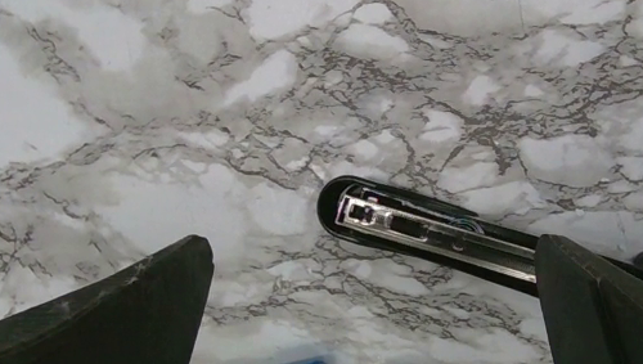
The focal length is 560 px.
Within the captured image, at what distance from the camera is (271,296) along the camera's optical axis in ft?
0.91

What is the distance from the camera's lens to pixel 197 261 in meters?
0.14

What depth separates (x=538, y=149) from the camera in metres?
0.23

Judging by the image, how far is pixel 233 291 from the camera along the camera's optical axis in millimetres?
283

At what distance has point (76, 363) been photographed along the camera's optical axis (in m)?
0.09

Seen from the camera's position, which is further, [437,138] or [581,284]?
[437,138]

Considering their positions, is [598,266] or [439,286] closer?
[598,266]

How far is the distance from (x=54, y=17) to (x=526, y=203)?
26.0 cm

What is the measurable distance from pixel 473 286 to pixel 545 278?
0.370 feet

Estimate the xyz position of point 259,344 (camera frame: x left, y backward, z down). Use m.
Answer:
(0.029, -0.279, 0.079)

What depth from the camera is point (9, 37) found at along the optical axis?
1.055 ft

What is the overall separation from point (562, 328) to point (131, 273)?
94mm

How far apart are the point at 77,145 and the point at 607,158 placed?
26.2 cm

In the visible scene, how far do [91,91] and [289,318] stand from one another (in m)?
0.16

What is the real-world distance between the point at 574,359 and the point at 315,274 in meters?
0.17

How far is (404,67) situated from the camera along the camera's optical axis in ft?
0.83

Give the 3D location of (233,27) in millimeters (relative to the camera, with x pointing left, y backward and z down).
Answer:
(42, -280, -75)

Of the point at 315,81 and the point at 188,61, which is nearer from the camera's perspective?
the point at 315,81

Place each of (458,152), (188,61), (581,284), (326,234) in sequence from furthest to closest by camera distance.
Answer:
(188,61), (326,234), (458,152), (581,284)

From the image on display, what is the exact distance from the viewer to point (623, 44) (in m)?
0.22

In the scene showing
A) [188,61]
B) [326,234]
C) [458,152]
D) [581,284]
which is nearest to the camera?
[581,284]

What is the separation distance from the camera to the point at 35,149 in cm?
31.8

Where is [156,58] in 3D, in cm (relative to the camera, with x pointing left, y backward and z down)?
(8.2, -29.4, -6.2)
